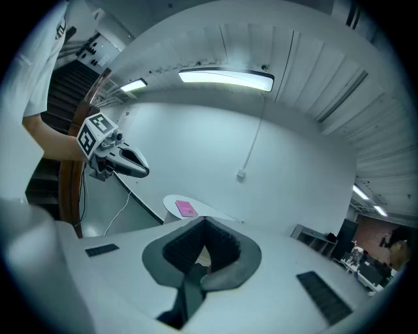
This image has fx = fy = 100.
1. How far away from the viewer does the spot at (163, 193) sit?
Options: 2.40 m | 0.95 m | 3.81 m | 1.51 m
1.51 m
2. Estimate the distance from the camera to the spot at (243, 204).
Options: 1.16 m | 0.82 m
1.16 m
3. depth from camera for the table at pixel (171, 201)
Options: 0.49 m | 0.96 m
0.96 m
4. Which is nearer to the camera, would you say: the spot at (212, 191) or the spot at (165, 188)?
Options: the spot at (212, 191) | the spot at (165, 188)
the spot at (212, 191)
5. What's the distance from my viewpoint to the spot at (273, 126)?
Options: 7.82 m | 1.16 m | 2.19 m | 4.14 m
1.16 m
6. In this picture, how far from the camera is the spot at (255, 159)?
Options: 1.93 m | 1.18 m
1.18 m
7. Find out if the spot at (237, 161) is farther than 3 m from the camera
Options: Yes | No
No
